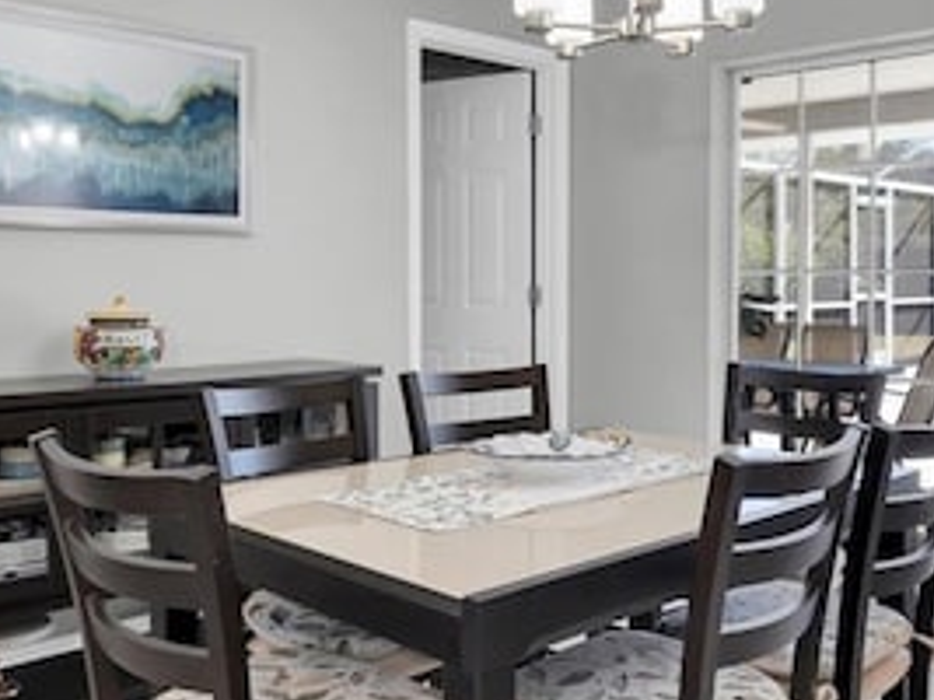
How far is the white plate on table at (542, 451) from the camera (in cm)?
239.5
